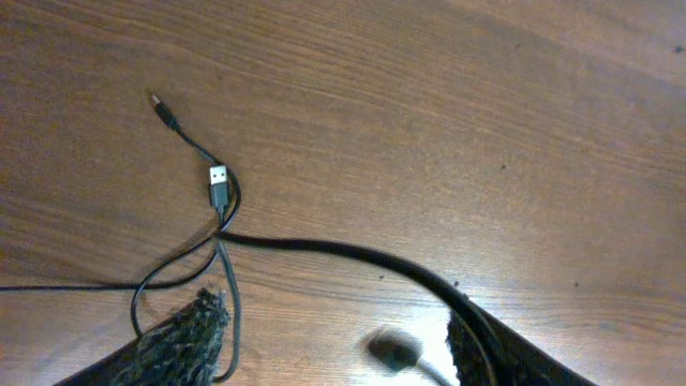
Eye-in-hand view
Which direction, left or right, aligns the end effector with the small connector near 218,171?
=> left
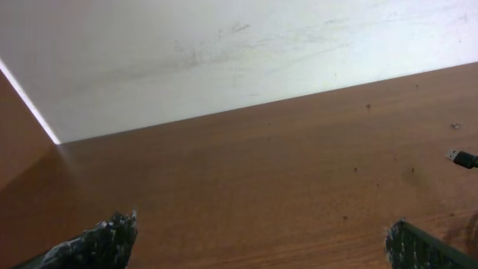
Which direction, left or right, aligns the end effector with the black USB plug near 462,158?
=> right
